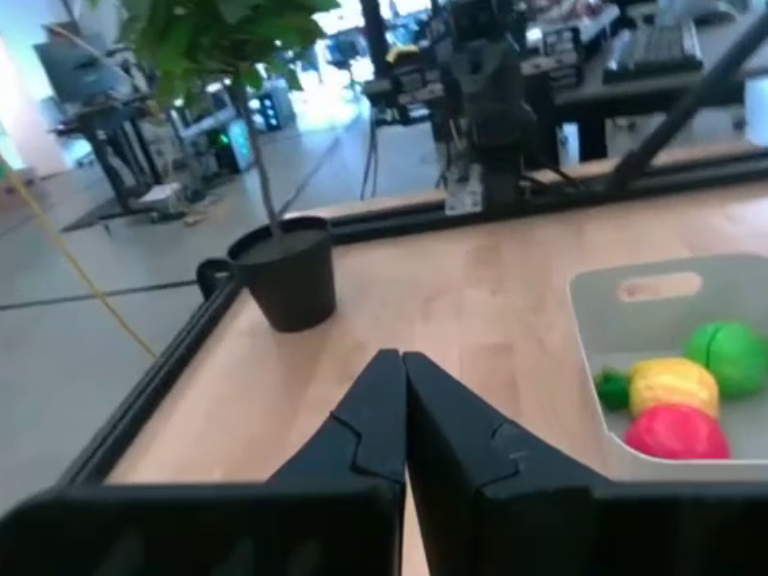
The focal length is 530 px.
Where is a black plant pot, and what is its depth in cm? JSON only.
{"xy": [282, 268], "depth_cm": 53.6}
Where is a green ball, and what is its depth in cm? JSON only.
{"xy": [729, 348], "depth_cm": 34.6}
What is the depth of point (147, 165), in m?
4.909
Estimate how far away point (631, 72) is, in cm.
94.1
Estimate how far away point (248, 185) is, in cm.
477.1
